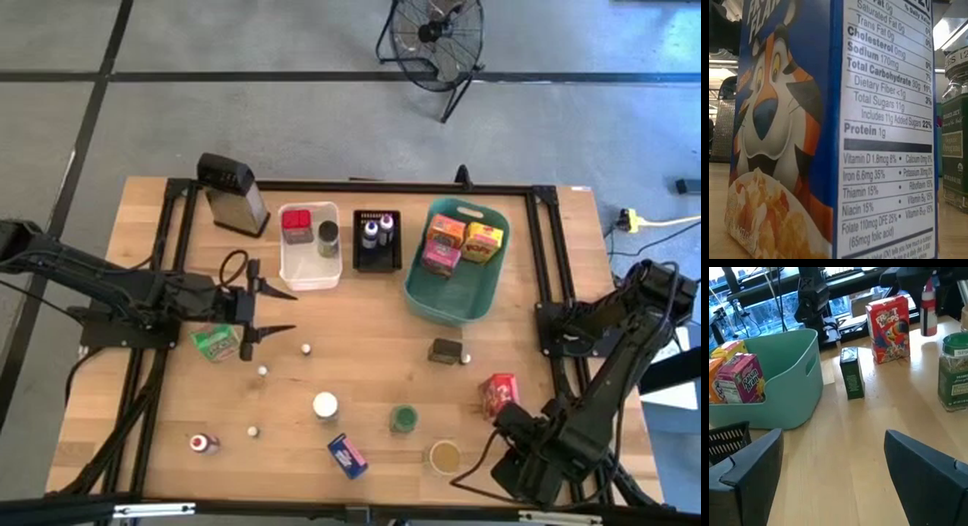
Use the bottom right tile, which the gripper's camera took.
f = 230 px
1. tcp to the teal basket at (795, 375) along the approach axis, how far
(in millimeters)
249 millimeters
2. How far does the hand have to reach forward to get level with the pink box at (741, 385)? (in millimeters)
293 millimeters
3. Which side would I find the teal basket at (795, 375) on relative to my fingers, left or right?
left
4. left/right distance from the fingertips to the pink box at (741, 385)
(in millimeters)
left by 134 millimeters
